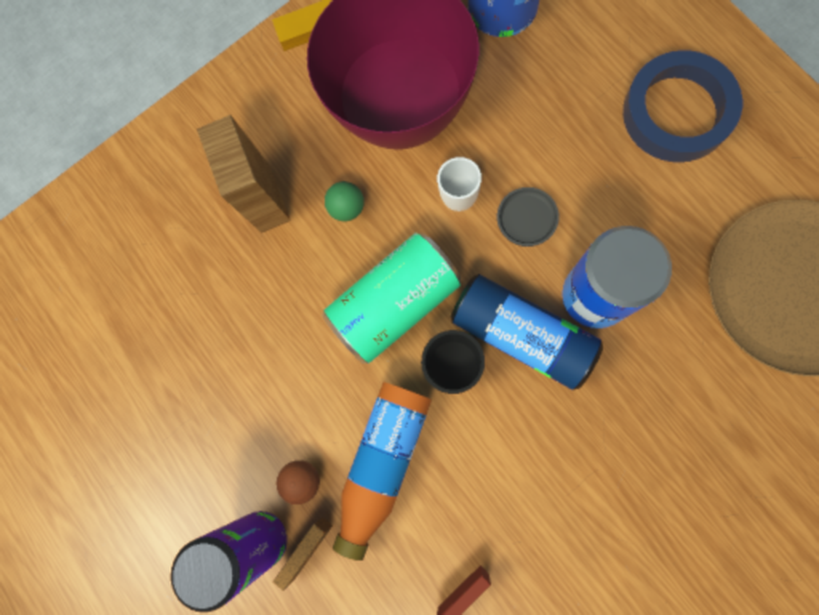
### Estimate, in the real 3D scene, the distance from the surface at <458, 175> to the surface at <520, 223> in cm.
7.9

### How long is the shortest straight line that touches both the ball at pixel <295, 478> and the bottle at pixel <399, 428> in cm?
2.4

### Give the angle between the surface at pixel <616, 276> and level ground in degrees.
0

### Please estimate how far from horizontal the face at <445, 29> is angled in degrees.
74

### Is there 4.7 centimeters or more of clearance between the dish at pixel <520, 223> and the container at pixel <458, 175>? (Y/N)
N

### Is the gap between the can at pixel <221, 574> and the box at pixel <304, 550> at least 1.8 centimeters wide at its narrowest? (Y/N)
N

